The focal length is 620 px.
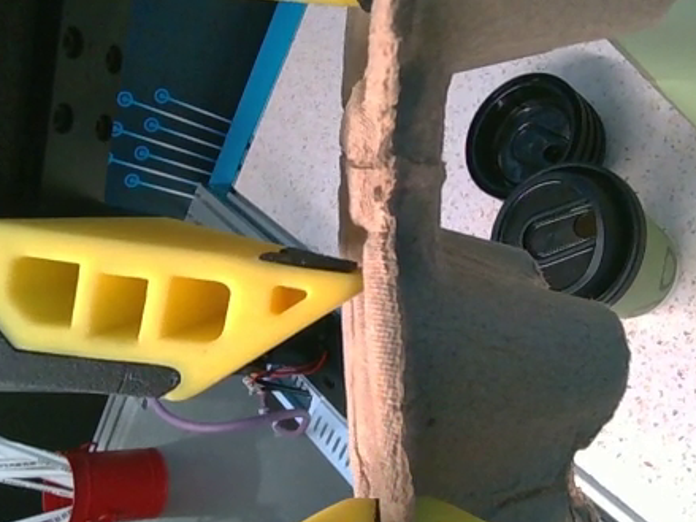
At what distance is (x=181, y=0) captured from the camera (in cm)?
73.4

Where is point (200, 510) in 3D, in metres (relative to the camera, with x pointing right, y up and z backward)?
(-0.174, -0.295, -0.727)

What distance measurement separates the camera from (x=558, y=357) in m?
0.10

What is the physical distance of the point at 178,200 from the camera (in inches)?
33.06

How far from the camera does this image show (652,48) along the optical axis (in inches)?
9.85

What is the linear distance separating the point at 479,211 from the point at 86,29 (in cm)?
40.5

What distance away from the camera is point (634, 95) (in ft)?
1.41

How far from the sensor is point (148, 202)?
816 mm

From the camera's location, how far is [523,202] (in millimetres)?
343

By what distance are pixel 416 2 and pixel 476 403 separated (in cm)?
5.8

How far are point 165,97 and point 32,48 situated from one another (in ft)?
2.22

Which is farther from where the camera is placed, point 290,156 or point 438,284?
point 290,156

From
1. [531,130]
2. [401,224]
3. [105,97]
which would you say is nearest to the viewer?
[401,224]

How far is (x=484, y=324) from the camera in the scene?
97 millimetres

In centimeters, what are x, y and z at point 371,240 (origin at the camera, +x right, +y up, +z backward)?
(0.3, 0.3, -8.1)

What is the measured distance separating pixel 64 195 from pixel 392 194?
0.09 meters

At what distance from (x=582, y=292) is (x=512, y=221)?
5.9 centimetres

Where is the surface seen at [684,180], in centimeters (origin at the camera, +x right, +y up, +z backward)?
(22.0, 5.3, -39.6)

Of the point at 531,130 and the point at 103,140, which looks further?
the point at 531,130

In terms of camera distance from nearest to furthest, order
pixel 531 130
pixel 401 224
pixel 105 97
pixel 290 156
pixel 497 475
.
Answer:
pixel 401 224 < pixel 497 475 < pixel 105 97 < pixel 531 130 < pixel 290 156

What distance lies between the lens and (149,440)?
834 mm

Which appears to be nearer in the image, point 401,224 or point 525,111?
point 401,224

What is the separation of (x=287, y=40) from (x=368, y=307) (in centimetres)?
73.4
